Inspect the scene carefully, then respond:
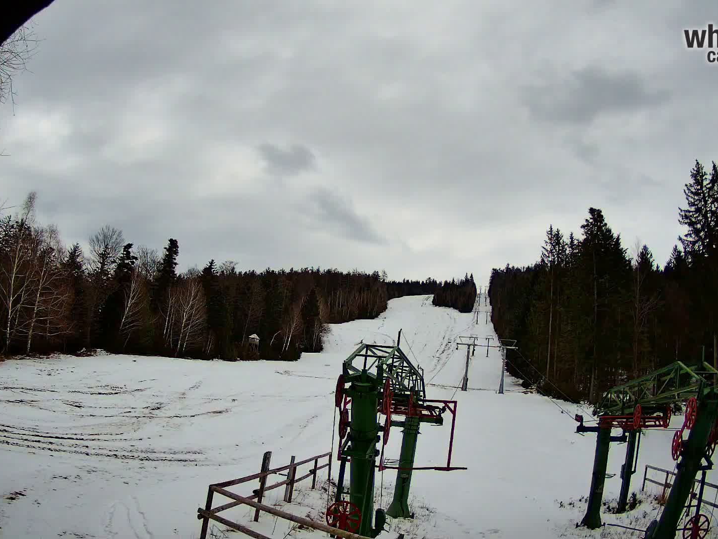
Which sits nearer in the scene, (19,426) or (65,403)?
(19,426)

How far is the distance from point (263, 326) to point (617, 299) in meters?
48.8

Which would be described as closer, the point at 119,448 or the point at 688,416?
the point at 688,416

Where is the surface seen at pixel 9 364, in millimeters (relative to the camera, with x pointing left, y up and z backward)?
(25125, -6833, -30892)

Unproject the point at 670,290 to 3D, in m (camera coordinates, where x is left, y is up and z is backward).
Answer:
(-29.34, -1.98, -43.81)

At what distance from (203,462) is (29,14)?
19.2m

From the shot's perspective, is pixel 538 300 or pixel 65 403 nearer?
pixel 65 403

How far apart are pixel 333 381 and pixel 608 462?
24340 millimetres

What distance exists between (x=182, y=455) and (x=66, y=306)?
1118 inches

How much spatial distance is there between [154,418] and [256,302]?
46.8 m

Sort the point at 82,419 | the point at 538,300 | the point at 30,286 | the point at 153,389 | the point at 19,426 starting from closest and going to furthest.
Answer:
the point at 19,426, the point at 82,419, the point at 153,389, the point at 30,286, the point at 538,300

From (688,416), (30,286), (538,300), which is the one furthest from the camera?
(538,300)

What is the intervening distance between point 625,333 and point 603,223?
376 inches

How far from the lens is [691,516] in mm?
16097

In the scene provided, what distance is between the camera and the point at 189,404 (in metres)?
28.4

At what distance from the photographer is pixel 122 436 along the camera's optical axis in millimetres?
19574

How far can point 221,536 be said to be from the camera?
10.3 meters

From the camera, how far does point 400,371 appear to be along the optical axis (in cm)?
1717

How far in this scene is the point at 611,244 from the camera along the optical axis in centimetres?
3903

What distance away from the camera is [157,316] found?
5418 cm

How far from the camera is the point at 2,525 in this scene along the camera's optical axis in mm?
9331

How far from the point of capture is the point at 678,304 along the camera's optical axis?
126 ft

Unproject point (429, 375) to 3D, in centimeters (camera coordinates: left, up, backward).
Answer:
(-874, -1331, -5681)
